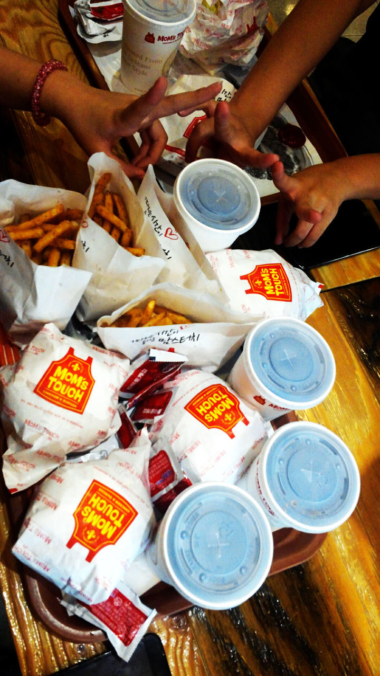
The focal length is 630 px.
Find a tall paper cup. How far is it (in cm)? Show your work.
Pixel: (213, 546)
Edges: (213, 482), (214, 608)
Apparent size = sqrt((214 - 213)**2 + (608 - 482)**2) = 126 px
Physical size ~ 9.6 cm
Distance from the camera = focal length * physical size / apparent size = 630 * 9.6 / 126 = 48.0 cm
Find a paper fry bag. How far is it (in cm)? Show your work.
Pixel: (110, 253)
Edges: (111, 158), (112, 311)
Apparent size = sqrt((112 - 111)**2 + (311 - 158)**2) = 153 px
Physical size ~ 13.8 cm
Distance from the camera = focal length * physical size / apparent size = 630 * 13.8 / 153 = 56.8 cm
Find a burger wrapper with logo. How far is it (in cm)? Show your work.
Pixel: (89, 523)
Edges: (51, 581), (146, 434)
Apparent size = sqrt((146 - 51)**2 + (581 - 434)**2) = 175 px
Physical size ~ 13.3 cm
Distance from the camera = focal length * physical size / apparent size = 630 * 13.3 / 175 = 47.9 cm
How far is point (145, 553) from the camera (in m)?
0.514
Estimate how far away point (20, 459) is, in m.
0.512
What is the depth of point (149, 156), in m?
0.675
